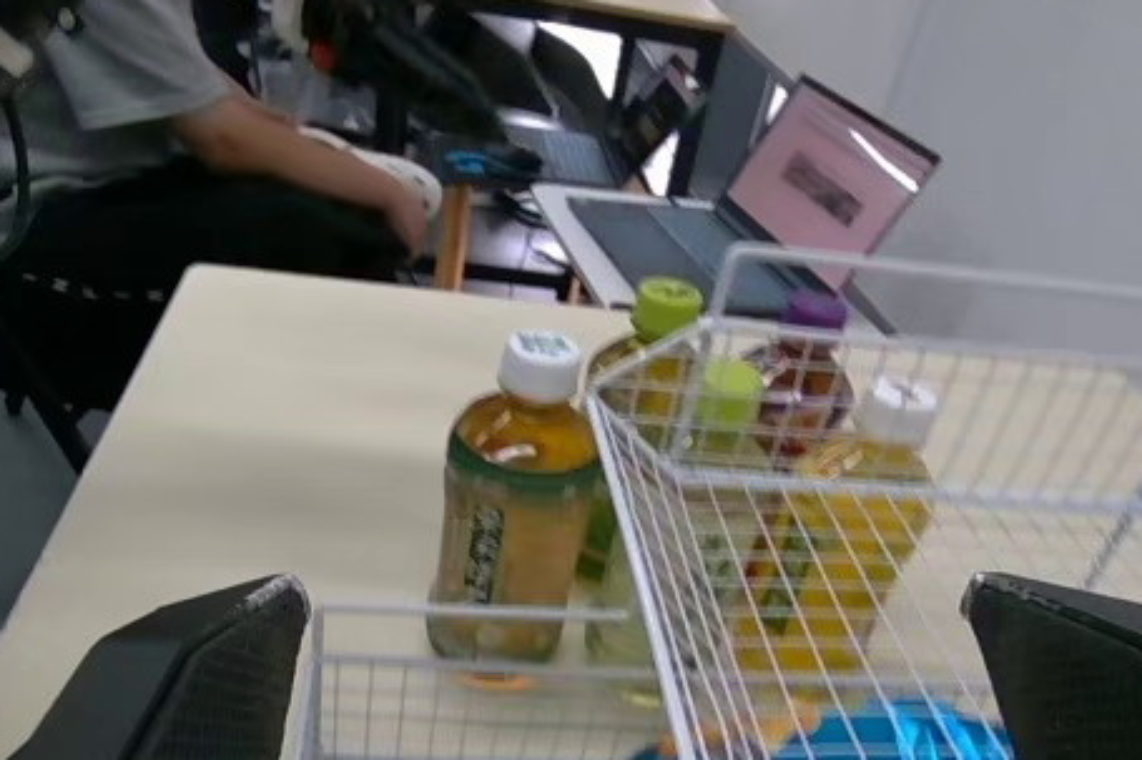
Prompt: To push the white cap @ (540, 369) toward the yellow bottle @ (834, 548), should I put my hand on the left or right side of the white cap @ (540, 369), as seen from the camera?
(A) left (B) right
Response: A

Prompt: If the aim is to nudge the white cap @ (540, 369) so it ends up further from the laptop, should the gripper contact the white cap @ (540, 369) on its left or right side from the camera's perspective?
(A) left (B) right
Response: B

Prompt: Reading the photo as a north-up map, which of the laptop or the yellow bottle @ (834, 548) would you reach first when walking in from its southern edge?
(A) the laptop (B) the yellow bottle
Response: B

